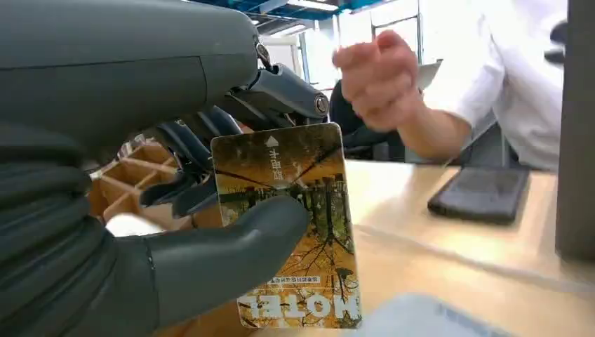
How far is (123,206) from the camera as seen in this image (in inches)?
9.07

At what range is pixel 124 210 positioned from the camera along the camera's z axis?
23.1cm

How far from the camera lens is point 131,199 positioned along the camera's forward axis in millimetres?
234

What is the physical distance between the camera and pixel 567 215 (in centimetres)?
22.1

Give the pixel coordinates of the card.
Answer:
[325,250]
